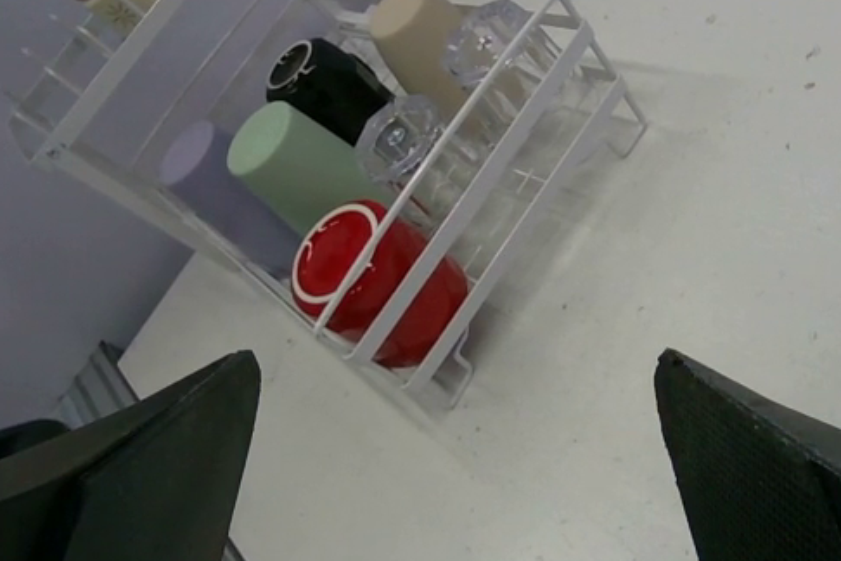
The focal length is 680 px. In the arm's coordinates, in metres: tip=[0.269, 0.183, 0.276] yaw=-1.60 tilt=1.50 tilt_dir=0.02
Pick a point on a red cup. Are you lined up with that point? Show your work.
Red cup: pixel (340, 234)
Spot straight below the gripper: (763, 556)
Gap right in the image ≈ -0.179 m
Gap up in the image ≈ 0.187 m
Image right, in the arm's axes = (cos(yaw), sin(yaw)) = (cos(-1.60), sin(-1.60)) = (-0.029, -1.000)
Image up, in the arm's axes = (-sin(yaw), cos(yaw)) = (1.000, -0.029)
Move = gap right · image right + gap up · image up = -0.179 · (-0.029, -1.000) + 0.187 · (1.000, -0.029) = (0.192, 0.174) m
Target = tip + move = (0.269, 0.183) + (0.192, 0.174) = (0.461, 0.357) m
Distance to move = √(0.192² + 0.174²) = 0.259 m
Lined up (within 0.02 m)? 0.259 ≥ 0.02, so no
